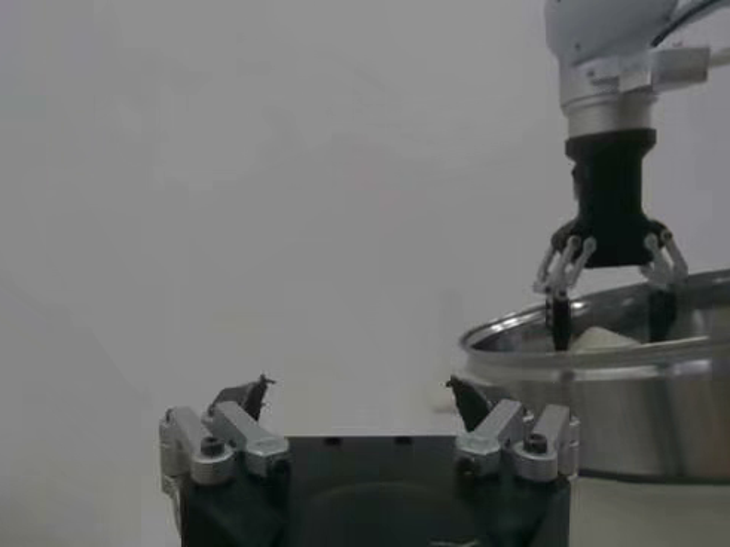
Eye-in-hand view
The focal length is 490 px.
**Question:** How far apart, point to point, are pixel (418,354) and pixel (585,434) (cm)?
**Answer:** roughly 33 cm

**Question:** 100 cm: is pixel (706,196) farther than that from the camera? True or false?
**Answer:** false

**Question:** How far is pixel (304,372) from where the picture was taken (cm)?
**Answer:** Its depth is about 58 cm.

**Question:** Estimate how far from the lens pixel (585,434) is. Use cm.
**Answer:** Looks like 28 cm.

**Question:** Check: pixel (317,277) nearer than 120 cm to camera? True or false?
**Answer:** true

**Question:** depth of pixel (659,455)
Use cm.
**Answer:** About 26 cm.

